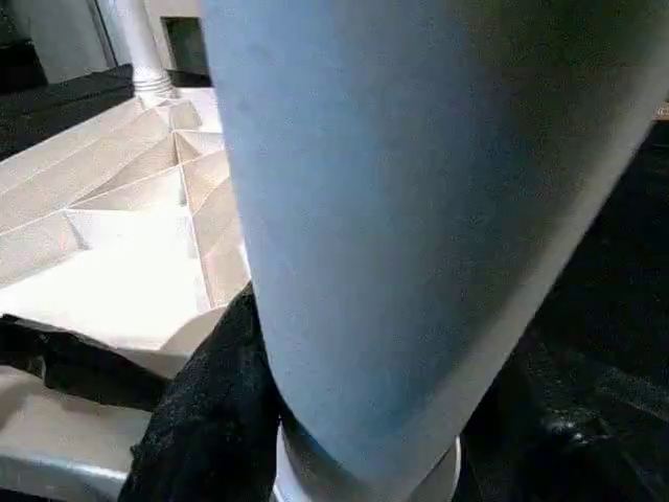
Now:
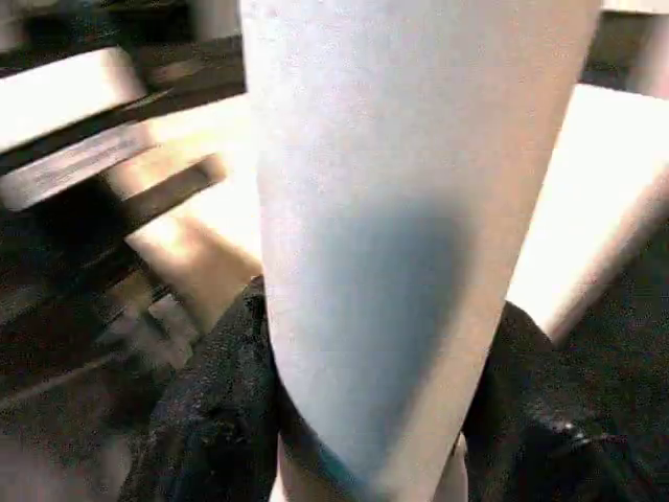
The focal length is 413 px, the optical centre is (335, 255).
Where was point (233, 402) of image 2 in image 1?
on the gripper
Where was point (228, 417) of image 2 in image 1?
on the gripper
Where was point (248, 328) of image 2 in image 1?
on the gripper
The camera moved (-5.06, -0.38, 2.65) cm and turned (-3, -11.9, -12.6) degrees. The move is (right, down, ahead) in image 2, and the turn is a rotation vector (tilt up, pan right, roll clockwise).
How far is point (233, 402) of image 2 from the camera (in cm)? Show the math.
Same point in image 1: it moves with the camera, so can't triangulate
Depth by eye ≈ 6.2 cm
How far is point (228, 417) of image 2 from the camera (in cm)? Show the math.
Same point in image 1: it moves with the camera, so can't triangulate
Depth by eye ≈ 6.0 cm
